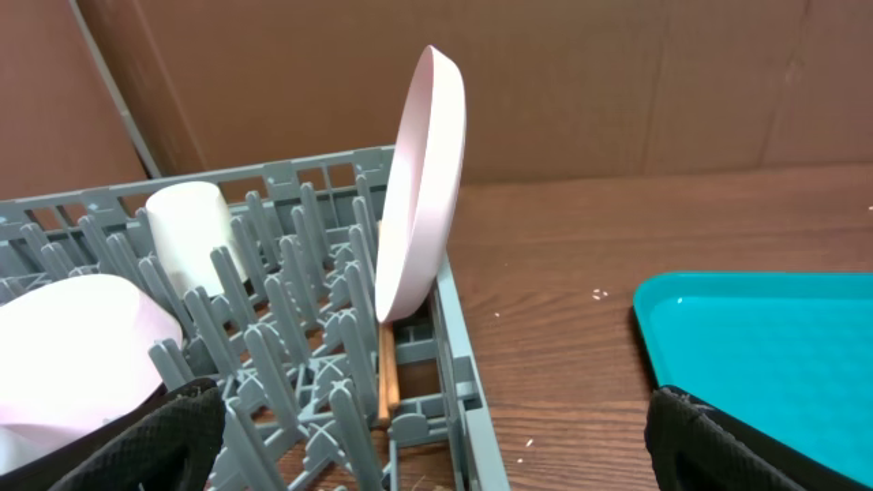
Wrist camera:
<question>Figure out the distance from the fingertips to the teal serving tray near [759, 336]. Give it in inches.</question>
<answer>12.8 inches.</answer>
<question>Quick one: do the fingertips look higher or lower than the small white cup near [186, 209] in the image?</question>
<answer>Lower.</answer>
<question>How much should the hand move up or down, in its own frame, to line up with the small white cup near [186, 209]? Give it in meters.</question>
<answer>Down 0.057 meters.</answer>
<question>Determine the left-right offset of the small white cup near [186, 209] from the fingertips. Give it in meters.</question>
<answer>Left 0.203 meters.</answer>
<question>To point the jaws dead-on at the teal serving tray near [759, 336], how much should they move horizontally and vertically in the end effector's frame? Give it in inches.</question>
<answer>Right 9.2 inches and down 5.0 inches.</answer>
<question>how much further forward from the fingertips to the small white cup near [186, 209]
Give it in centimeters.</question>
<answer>26.1 centimeters.</answer>
